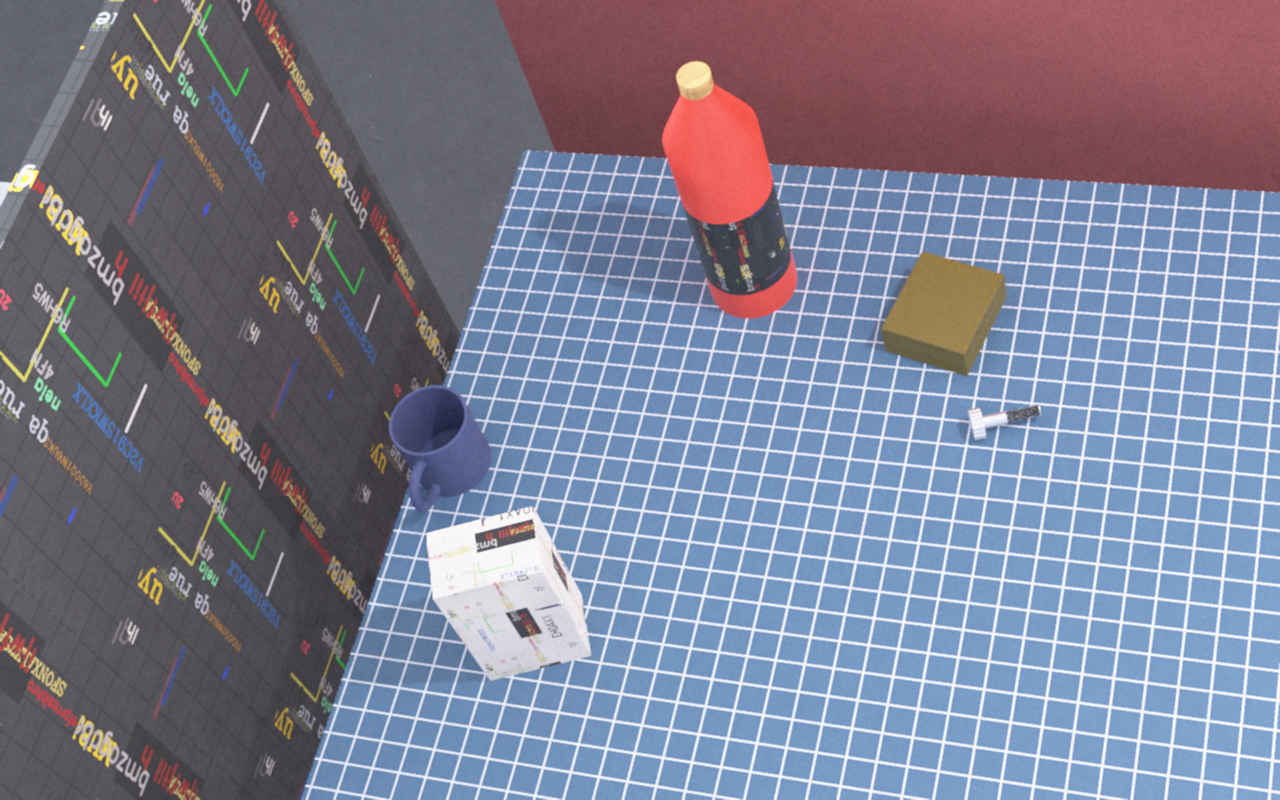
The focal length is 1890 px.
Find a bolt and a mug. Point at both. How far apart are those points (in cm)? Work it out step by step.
Bolt: pixel (998, 418), depth ≈ 172.4 cm
Mug: pixel (432, 430), depth ≈ 186.3 cm
Offset across the image ≈ 53.3 cm
Depth offset = 186.3 - 172.4 = 13.9 cm
Distance = sqrt(offset across the image^2 + depth offset^2) = sqrt(53.3^2 + 13.9^2) = 55.1 cm
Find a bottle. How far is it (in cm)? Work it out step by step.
Pixel: (729, 197)
Opposite edges: (682, 203), (771, 175)
Size in pixels = sqrt((771 - 682)^2 + (203 - 175)^2) = 93 px
Actual size ≈ 8.5 cm
Distance from the camera = focal length * actual size / size in pixels = 1890 * 8.5 / 93 = 172.7 cm
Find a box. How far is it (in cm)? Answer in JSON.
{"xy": [508, 593], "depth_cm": 159.0}
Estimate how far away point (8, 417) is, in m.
1.587
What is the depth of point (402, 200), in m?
3.244
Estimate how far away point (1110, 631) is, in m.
1.612
